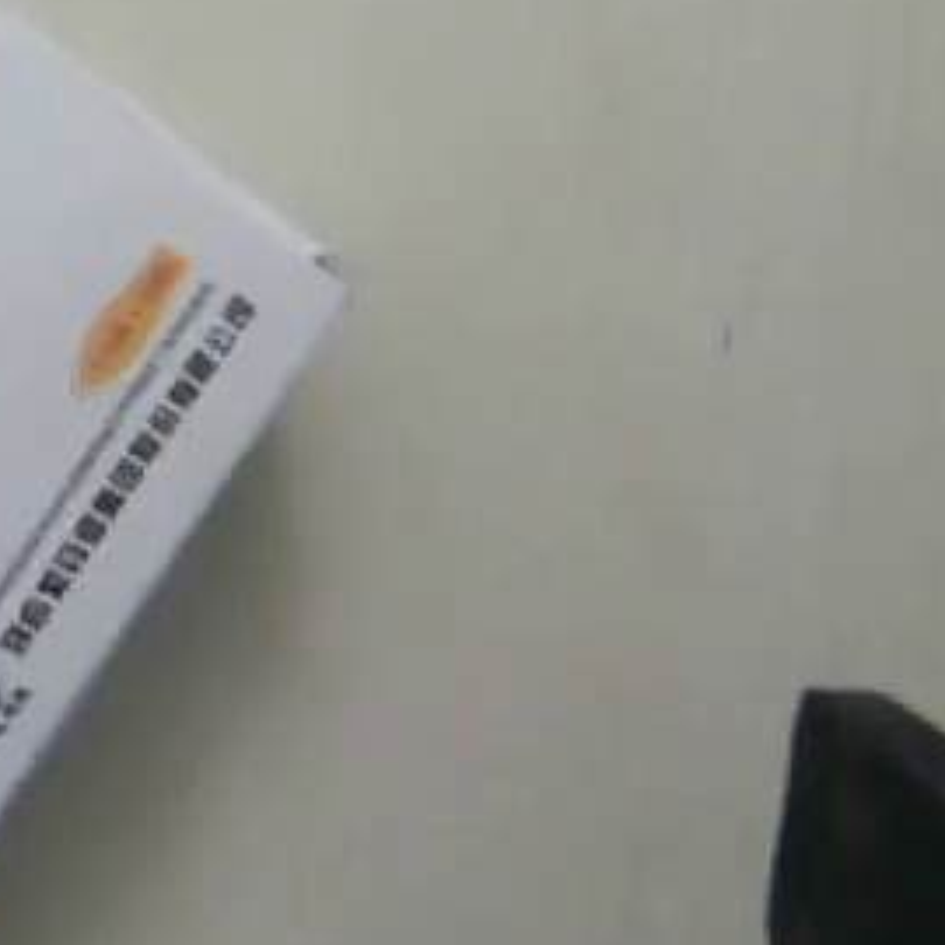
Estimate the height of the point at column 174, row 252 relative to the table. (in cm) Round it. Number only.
3

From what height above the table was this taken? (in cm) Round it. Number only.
18

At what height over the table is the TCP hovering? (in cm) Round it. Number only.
8

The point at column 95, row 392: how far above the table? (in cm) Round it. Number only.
3

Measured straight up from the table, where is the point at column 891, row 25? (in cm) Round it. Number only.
0

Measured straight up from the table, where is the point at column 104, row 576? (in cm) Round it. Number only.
3

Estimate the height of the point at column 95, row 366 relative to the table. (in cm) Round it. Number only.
3

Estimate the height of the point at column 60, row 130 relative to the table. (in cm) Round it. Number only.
3

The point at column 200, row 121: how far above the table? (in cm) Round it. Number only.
0

